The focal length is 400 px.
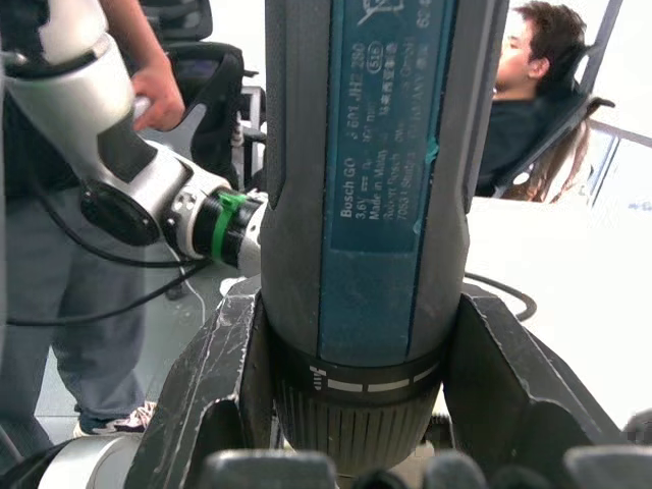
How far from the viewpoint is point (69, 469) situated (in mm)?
288

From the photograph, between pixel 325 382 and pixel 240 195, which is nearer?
pixel 325 382

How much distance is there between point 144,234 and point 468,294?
262 mm

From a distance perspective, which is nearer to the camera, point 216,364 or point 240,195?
point 216,364

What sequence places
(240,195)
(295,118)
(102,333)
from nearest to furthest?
(295,118), (240,195), (102,333)

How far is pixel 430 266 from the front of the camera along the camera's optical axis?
2.53 inches

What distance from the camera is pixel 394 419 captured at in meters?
0.08

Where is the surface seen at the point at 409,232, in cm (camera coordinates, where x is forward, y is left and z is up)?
(6.1, -1.3, 0.1)

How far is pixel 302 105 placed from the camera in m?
0.06

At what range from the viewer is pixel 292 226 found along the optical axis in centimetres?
6.4

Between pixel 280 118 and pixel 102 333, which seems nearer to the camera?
pixel 280 118

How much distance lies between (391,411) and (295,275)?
34mm

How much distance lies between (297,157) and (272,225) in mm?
13

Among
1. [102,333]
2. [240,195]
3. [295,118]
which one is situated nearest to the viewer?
[295,118]

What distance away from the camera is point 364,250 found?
6.2 cm

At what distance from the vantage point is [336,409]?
7.5 cm

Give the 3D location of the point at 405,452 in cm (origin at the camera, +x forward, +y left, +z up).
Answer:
(8.7, -1.7, -4.6)

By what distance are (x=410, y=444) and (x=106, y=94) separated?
0.26 m

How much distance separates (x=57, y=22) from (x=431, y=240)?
0.813 ft

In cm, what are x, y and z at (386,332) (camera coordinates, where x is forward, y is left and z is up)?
(6.7, -1.0, -1.5)

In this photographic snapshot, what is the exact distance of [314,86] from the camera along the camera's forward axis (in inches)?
2.27

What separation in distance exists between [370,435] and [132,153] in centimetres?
25.8

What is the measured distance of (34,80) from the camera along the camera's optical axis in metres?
0.22
